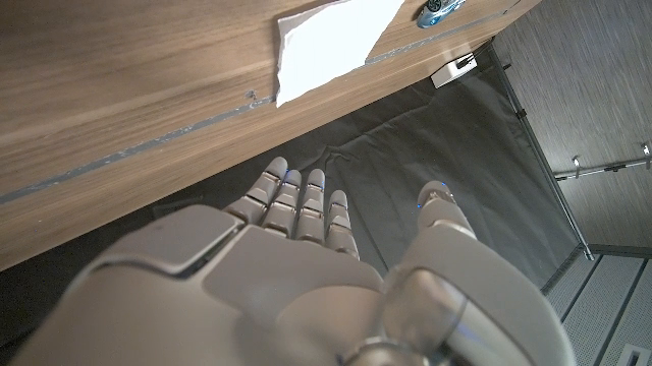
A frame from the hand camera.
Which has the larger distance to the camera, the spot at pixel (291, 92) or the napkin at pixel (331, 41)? The spot at pixel (291, 92)
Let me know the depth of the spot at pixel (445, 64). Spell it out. Seventy centimetres
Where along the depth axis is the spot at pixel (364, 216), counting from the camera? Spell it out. Sixty centimetres
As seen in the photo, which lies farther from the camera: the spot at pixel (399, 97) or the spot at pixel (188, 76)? The spot at pixel (399, 97)
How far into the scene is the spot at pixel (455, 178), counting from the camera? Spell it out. Seventy-two centimetres
